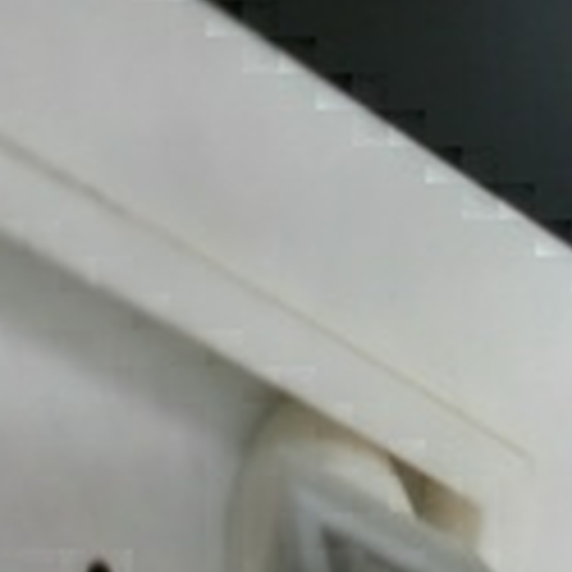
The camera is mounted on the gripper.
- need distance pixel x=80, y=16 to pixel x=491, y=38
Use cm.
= 7.6
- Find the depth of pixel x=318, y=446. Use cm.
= 11.8
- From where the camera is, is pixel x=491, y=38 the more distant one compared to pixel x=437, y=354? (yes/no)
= yes
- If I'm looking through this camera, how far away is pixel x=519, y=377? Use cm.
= 11.5
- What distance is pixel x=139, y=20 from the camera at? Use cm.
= 10.3
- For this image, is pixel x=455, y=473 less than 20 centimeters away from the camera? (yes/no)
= yes
